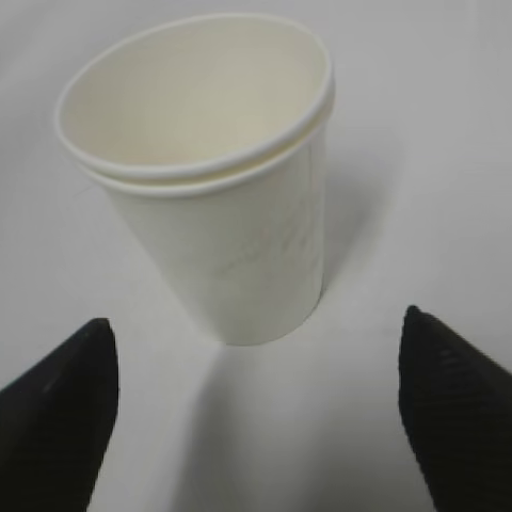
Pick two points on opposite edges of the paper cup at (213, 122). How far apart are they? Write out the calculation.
True span ≈ 9.1 cm
Edge pixels: (145, 32), (322, 265)
Apparent span = sqrt((322 - 145)^2 + (265 - 32)^2) = 293 px
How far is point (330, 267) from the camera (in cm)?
20.2
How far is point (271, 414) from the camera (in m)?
0.17
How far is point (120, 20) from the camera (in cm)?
38.9
